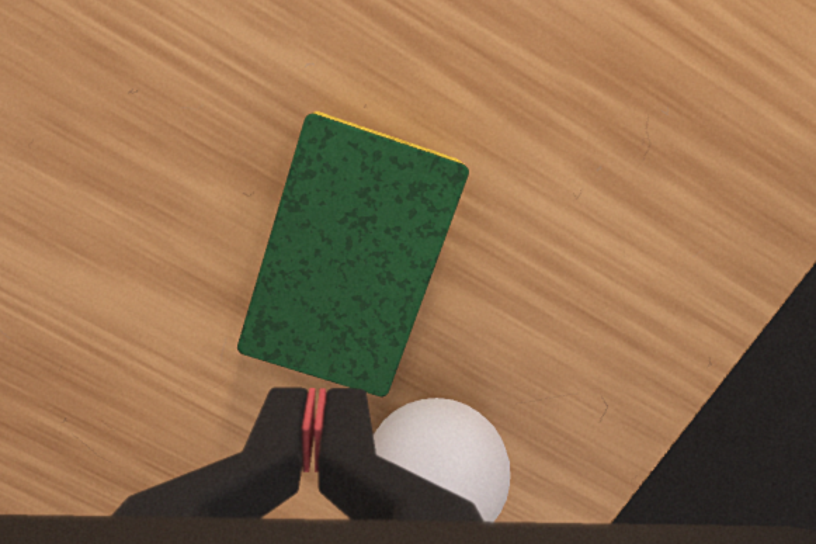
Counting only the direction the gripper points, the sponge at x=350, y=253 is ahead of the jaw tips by 0.108 meters.
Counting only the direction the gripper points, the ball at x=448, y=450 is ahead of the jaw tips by 0.081 meters.
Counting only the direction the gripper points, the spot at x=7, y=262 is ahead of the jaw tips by 0.135 meters.
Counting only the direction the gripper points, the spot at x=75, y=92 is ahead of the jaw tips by 0.137 meters.
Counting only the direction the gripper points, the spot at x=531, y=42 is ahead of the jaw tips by 0.136 meters.
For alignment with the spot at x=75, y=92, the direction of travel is left.
